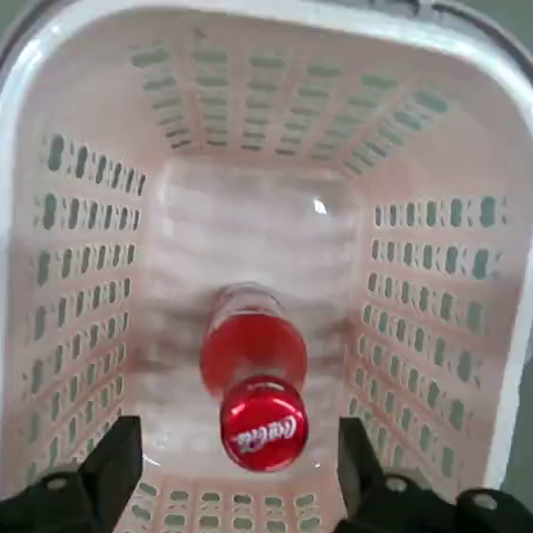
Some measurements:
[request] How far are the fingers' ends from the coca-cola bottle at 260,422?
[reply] 1.9 centimetres.
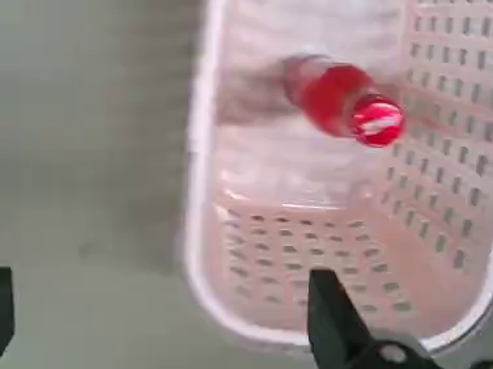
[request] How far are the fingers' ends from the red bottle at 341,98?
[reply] 18.7 centimetres.
